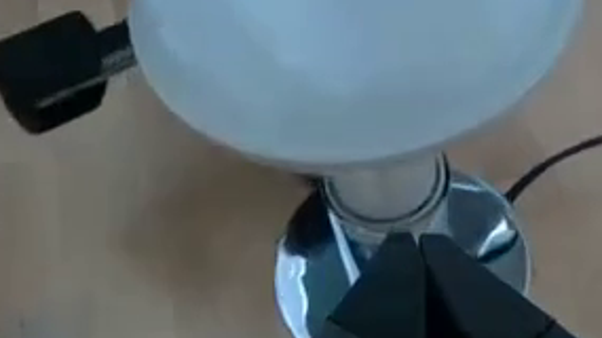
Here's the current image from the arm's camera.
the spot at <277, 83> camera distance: 14.9 cm
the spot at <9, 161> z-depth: 34.7 cm
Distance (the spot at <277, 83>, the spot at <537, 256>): 16.2 cm
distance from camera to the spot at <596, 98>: 30.4 cm
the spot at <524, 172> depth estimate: 28.9 cm
